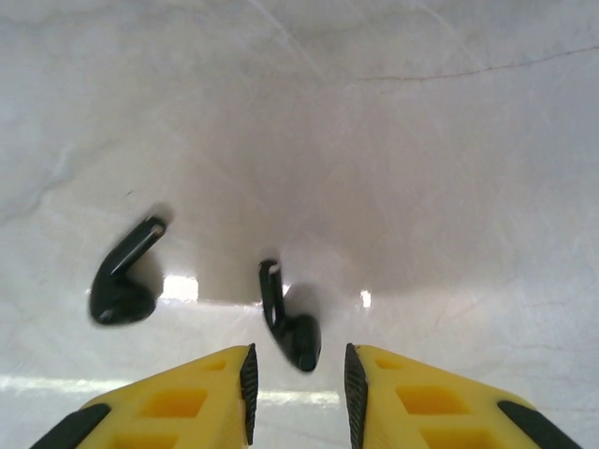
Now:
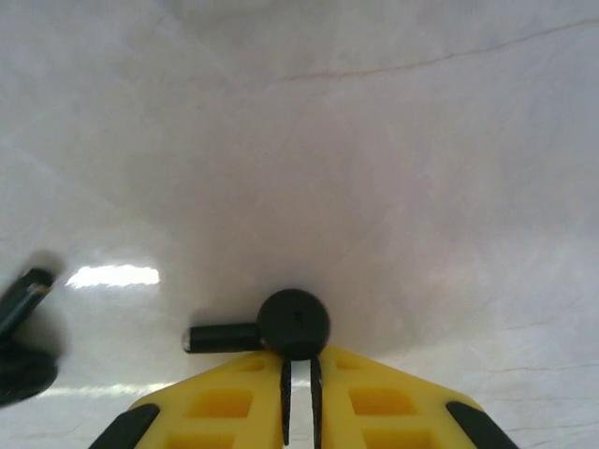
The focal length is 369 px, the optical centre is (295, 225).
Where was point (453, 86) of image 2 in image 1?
[490, 92]
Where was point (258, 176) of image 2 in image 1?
[333, 154]
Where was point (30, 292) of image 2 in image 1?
[151, 232]
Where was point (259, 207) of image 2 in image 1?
[331, 179]
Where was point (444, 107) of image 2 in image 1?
[482, 108]
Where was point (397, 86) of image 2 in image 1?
[446, 90]
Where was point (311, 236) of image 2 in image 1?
[368, 207]
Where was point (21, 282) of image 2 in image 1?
[146, 225]
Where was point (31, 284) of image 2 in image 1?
[154, 225]
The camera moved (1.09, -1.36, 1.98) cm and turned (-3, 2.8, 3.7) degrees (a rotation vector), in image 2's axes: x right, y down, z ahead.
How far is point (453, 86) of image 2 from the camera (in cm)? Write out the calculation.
In image 1: (490, 92)
Lens distortion: small
With the camera's turn undone = (490, 92) rotated by (3, -2.8, -3.7) degrees = (462, 61)
Shift in y = 61 - 86 = -25 px
Pixels from centre = 61 - 225 = -164 px
Depth = (focal length × move down - pixels from centre × move ahead) / shift = (369 × (-1.36) - (-164) × 1.98) / (-25) = (-501.84 - (-324.72)) / (-25) = -177.12 / (-25) = 7.1 cm
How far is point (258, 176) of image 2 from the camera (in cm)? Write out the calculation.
In image 1: (333, 154)
Lens distortion: small
With the camera's turn undone = (333, 154) rotated by (3, -2.8, -3.7) degrees = (310, 132)
Shift in x = 310 - 258 = 52 px
Pixels from centre = 310 - 295 = 15 px
Depth = (focal length × move right - pixels from centre × move ahead) / shift = (369 × 1.09 - 15 × 1.98) / 52 = (402.21 - 29.7) / 52 = 372.51 / 52 = 7.2 cm
